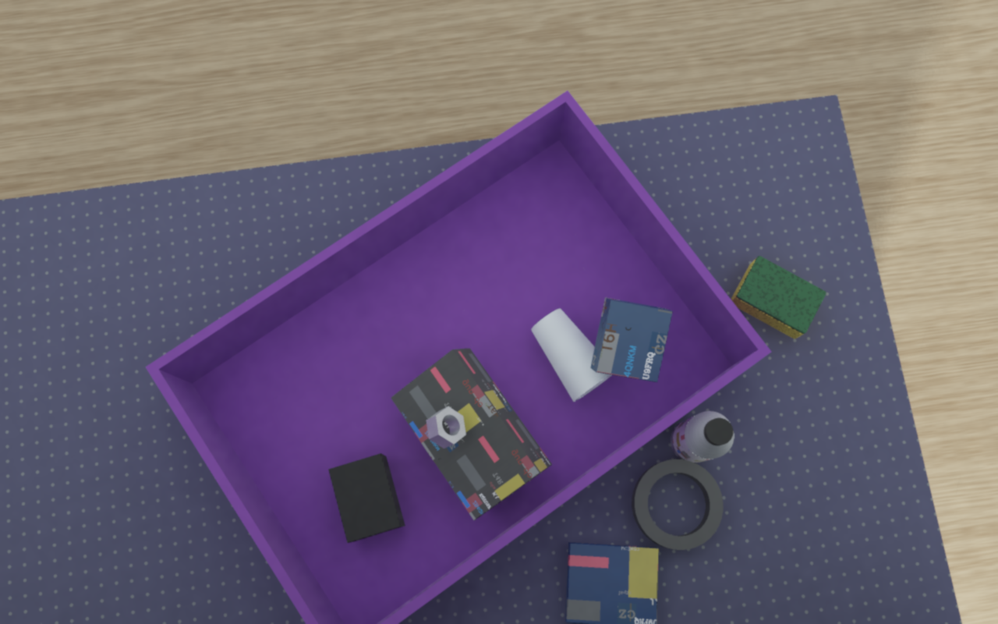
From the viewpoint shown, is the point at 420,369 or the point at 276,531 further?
the point at 420,369

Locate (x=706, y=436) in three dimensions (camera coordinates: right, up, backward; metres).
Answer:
(0.230, -0.138, -0.998)

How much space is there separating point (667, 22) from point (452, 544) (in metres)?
1.488

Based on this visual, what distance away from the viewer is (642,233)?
1.150 m

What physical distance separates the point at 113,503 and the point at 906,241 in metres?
1.706

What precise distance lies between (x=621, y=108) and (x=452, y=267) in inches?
41.47

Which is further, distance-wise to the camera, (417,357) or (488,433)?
(417,357)

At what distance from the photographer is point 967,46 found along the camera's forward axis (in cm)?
212.1

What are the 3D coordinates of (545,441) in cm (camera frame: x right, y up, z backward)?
(5.8, -16.3, -113.0)

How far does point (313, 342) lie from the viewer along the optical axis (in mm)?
1156

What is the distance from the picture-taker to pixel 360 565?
3.596 ft

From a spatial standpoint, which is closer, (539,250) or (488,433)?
(488,433)

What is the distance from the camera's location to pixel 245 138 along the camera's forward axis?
6.767 feet

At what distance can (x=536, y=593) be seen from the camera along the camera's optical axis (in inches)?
43.01

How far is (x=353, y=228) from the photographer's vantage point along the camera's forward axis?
119.3cm

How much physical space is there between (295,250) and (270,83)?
104.8 cm

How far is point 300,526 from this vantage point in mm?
1106
